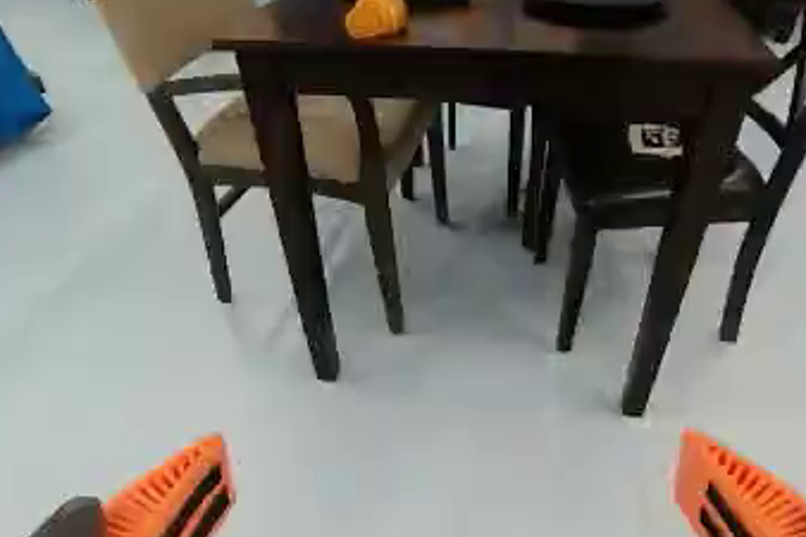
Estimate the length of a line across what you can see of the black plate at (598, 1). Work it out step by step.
Real span ≈ 23.5 cm
Endpoints: (523, 1), (666, 1)
Span in pixels = 666 - 523 = 143 px
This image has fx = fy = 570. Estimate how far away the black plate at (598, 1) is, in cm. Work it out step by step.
Distance = focal length × real span / span in pixels = 570 × 23.5 / 143 = 93.7 cm
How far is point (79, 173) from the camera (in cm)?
206.9
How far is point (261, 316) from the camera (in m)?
1.474
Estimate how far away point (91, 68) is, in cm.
293.6
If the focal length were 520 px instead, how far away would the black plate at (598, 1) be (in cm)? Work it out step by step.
Distance = focal length × real span / span in pixels = 520 × 23.5 / 143 = 85.5 cm
